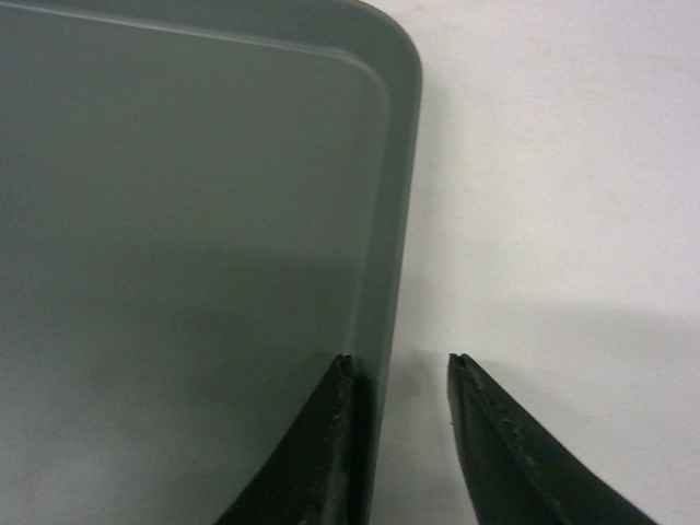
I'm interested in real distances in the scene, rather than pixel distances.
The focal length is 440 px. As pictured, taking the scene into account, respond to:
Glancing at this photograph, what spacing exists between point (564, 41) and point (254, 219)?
14.1 cm

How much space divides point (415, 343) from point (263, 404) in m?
0.040

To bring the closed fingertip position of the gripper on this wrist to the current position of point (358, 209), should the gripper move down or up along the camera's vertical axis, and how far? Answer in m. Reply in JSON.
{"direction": "up", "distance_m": 0.040}

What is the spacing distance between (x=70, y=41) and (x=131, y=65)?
2.3 centimetres

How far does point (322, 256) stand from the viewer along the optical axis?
0.377ft

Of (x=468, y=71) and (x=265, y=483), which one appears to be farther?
(x=468, y=71)

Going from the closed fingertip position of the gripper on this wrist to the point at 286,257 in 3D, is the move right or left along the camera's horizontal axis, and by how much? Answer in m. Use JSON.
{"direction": "left", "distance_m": 0.028}

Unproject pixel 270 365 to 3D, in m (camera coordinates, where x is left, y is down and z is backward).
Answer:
(0.021, 0.023, -0.103)

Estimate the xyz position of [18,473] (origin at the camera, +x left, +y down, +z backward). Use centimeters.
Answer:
(7.0, 4.2, -9.0)

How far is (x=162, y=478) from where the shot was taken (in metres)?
0.092

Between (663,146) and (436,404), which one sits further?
(663,146)

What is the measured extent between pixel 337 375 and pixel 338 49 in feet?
0.368

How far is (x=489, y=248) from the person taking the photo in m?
0.125

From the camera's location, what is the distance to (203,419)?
0.097m

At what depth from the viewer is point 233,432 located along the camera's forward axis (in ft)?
0.319

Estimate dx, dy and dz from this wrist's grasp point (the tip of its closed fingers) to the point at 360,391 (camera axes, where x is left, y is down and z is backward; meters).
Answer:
(0.008, 0.005, 0.001)

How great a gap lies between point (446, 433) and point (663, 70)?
16.2 cm

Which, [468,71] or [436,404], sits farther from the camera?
[468,71]

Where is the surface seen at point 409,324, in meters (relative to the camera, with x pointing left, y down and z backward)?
(-0.013, 0.014, -0.112)

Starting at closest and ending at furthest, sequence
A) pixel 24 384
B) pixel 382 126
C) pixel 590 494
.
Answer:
pixel 590 494, pixel 24 384, pixel 382 126

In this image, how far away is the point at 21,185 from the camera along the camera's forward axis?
4.64 inches

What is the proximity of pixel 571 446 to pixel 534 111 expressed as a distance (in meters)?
0.109

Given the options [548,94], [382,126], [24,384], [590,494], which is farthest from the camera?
[548,94]

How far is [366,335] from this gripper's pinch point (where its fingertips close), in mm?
11

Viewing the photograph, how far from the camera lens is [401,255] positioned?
0.113 metres

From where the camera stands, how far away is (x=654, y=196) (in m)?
0.139

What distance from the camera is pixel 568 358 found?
0.371 feet
